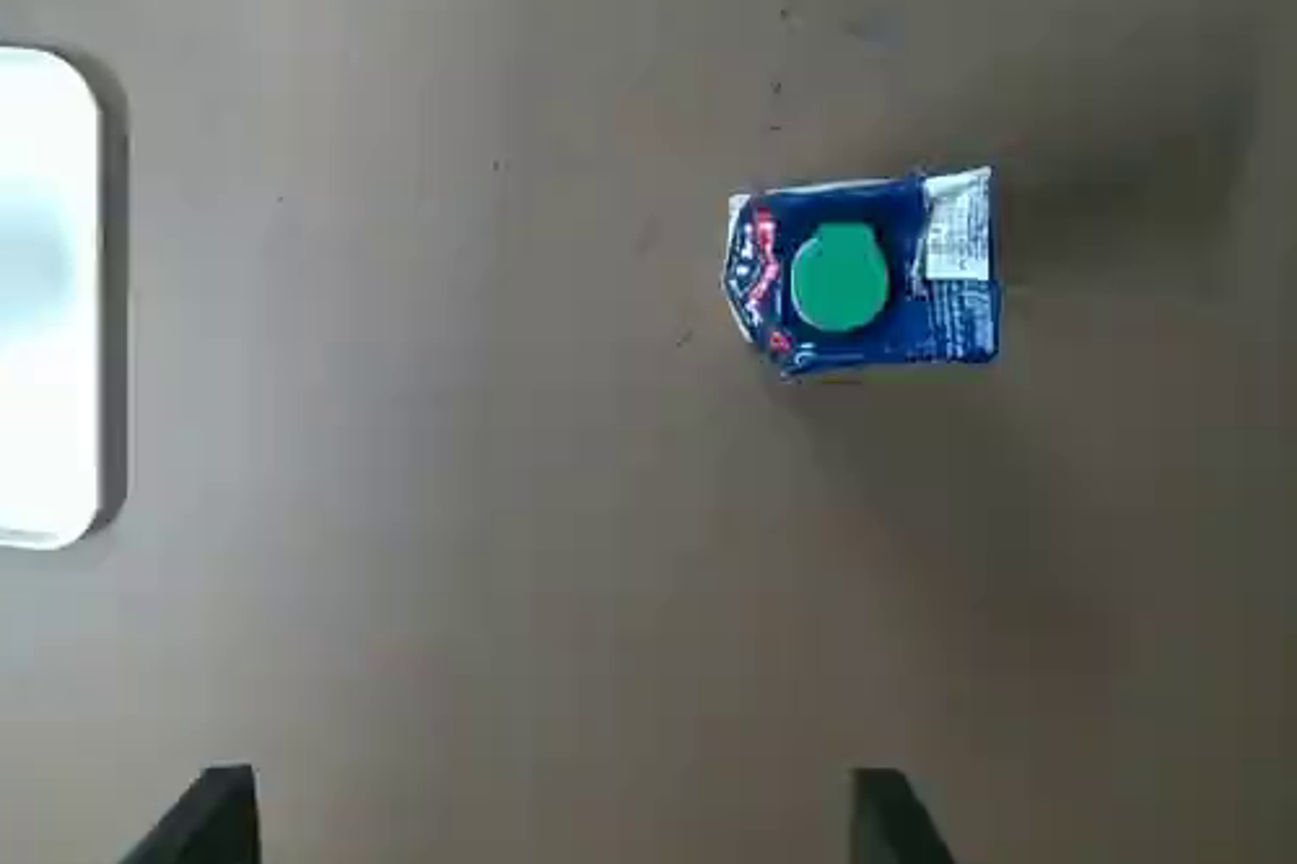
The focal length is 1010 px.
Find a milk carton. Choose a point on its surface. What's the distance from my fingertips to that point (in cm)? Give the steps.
Where the fingertips would meet: at (563, 781), depth ≈ 15.6 cm
Milk carton: at (854, 276), depth ≈ 33.6 cm
Forward = object depth − fingertip depth = 33.6 − 15.6 = 18.0 cm
Right of the fingertips ≈ 8.7 cm
Down from the fingertips ≈ -10.6 cm
Distance = √(forward² + right² + down²) = √(18.0² + 8.7² + (-10.6)²) = 22.6 cm
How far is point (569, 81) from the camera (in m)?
0.512
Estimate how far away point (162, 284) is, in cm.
53.6
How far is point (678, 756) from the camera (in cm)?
56.7
